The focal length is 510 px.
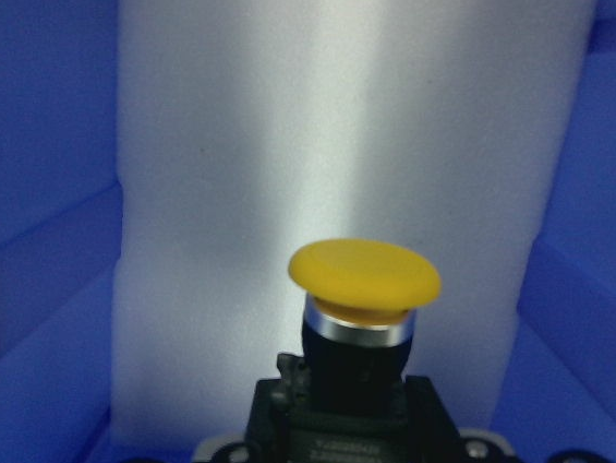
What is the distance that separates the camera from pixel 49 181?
0.159m

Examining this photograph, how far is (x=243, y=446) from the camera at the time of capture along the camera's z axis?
11.5 centimetres

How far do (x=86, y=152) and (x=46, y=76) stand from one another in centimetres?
3.6

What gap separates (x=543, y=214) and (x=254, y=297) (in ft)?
0.416

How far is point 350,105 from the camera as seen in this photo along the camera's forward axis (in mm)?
200

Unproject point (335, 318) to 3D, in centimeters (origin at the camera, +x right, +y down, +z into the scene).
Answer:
(0.7, 2.3, 13.3)

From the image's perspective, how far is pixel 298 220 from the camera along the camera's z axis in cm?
21.3

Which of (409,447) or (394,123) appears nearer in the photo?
(409,447)

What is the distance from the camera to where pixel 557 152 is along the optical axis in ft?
0.665

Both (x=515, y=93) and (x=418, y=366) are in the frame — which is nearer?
(x=515, y=93)

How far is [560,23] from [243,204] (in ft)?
0.462

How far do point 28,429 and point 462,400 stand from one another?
17.7 cm

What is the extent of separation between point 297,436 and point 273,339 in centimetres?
9.6

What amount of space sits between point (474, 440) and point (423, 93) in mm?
130

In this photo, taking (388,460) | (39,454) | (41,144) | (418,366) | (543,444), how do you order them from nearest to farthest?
(388,460) < (41,144) < (39,454) < (543,444) < (418,366)

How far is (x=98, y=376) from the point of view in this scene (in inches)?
8.65

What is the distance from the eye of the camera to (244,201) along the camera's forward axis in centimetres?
21.2

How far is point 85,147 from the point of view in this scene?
0.180 m

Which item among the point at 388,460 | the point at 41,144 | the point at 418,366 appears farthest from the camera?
the point at 418,366

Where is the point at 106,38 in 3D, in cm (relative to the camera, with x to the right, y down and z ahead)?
(-7.4, -7.1, 18.4)

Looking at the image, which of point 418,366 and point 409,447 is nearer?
point 409,447

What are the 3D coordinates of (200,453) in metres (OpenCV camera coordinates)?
(-0.025, 0.051, 0.117)

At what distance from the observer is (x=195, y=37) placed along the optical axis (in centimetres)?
19.4
